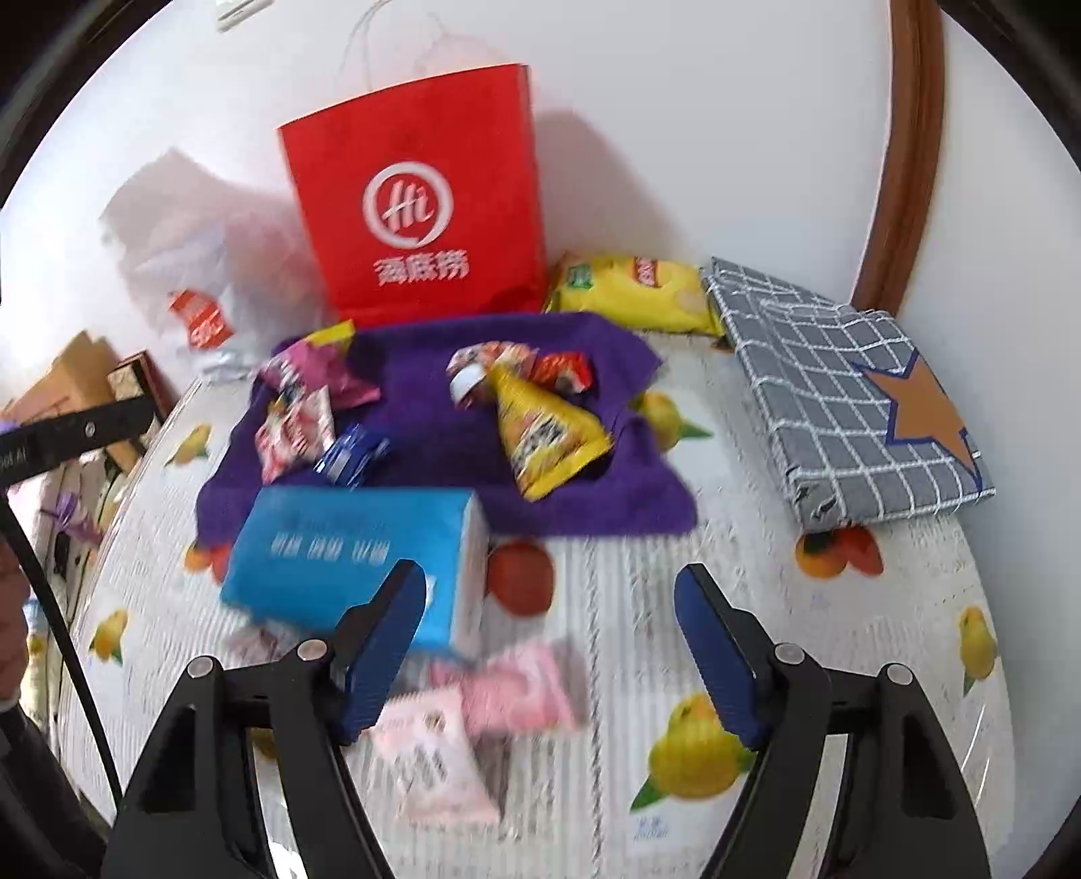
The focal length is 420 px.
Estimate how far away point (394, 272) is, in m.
0.358
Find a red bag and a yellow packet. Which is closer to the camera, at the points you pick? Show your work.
Red bag: pixel (414, 178), depth ≈ 28.3 cm
Yellow packet: pixel (549, 437), depth ≈ 25.1 cm
Comparison: 25.1 < 28.3
Closer: yellow packet
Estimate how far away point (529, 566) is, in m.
0.254
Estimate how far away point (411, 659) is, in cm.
21.5
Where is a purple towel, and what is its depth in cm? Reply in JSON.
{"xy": [628, 492], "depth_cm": 24.9}
